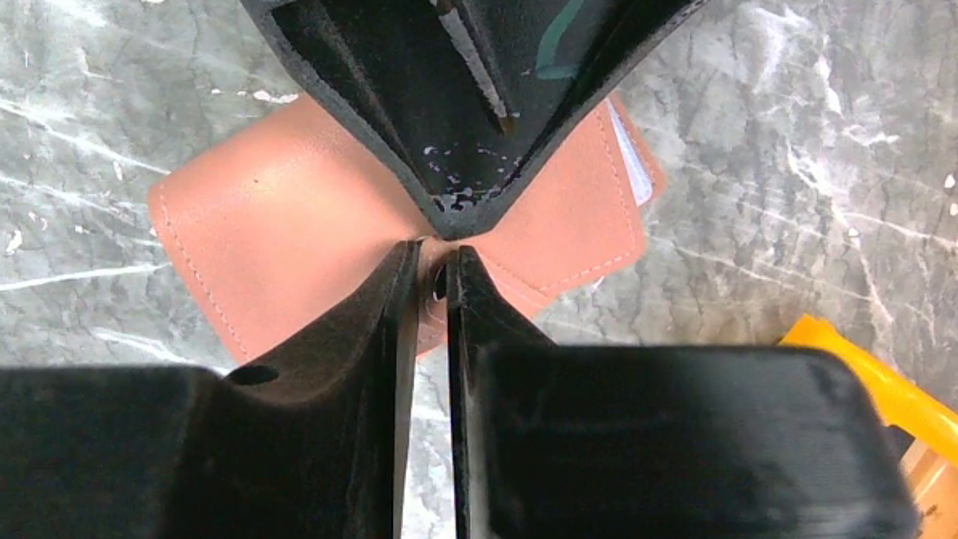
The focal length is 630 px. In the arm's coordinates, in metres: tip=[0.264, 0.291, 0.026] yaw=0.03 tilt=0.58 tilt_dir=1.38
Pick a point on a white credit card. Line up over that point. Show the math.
White credit card: at (642, 183)
Spot straight below the gripper: (432, 213)
Gap right in the picture ≈ 0.053 m
Gap up in the picture ≈ 0.010 m
Picture right, in the arm's axes = (cos(yaw), sin(yaw)) = (cos(0.03), sin(0.03)) = (1.000, 0.030)
Picture up, in the arm's axes = (-sin(yaw), cos(yaw)) = (-0.030, 1.000)
Move = gap right × picture right + gap up × picture up = 0.053 × (1.000, 0.030) + 0.010 × (-0.030, 1.000) = (0.053, 0.012) m
New position = tip + move = (0.264, 0.291) + (0.053, 0.012) = (0.317, 0.303) m
Distance to move = √(0.053² + 0.012²) = 0.054 m
Lined up already (within 0.02 m)? 0.054 ≥ 0.02, so no
